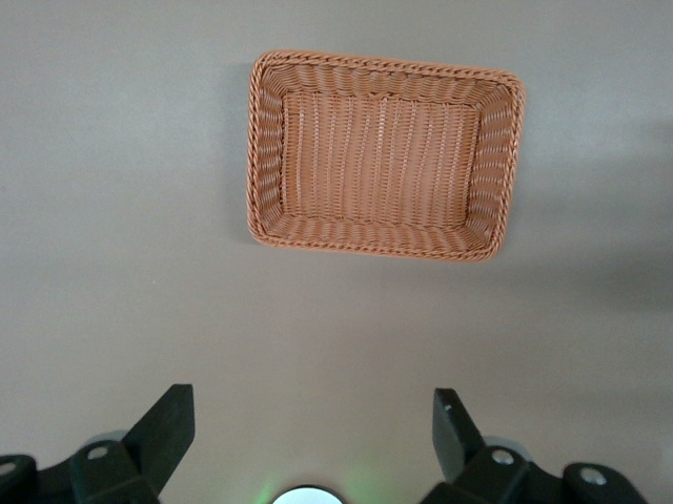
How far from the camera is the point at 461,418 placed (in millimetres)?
126

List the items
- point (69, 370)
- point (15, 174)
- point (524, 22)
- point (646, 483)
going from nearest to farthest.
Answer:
1. point (524, 22)
2. point (15, 174)
3. point (69, 370)
4. point (646, 483)

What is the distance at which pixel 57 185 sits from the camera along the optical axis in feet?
1.917

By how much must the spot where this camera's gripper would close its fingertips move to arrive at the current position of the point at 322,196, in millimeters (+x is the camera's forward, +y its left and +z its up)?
(428, 15, 149)

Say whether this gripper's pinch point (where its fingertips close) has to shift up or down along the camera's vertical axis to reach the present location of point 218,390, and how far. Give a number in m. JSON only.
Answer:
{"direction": "down", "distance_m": 0.157}

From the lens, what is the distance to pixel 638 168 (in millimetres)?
592

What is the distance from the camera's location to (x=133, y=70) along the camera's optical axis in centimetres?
55.0

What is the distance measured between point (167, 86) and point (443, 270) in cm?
47.4

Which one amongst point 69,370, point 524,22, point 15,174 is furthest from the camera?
point 69,370

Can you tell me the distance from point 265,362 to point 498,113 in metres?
0.502

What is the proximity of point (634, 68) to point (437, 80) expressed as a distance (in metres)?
0.290

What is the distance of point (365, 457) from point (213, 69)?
65.6 centimetres

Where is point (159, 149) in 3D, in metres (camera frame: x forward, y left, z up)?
(0.575, 0.256, 0.152)

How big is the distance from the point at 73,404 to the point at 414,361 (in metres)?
0.567

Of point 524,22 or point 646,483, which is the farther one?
point 646,483

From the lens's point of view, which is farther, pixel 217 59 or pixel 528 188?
pixel 528 188

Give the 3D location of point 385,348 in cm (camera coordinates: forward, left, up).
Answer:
(65.1, -7.3, -14.6)

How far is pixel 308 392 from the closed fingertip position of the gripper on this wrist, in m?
0.531

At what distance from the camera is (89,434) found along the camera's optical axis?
68.0 centimetres

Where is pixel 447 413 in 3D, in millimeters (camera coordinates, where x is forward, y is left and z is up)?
(132, -35, -51)

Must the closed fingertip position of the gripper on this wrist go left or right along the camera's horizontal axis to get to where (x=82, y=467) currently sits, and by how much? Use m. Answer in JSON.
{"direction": "left", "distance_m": 0.052}

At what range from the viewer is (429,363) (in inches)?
25.96

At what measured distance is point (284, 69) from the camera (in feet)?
1.672

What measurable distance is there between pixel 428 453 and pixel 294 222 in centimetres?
45.9

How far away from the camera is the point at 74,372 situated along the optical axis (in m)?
0.653

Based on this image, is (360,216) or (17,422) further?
(17,422)

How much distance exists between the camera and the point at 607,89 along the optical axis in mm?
565
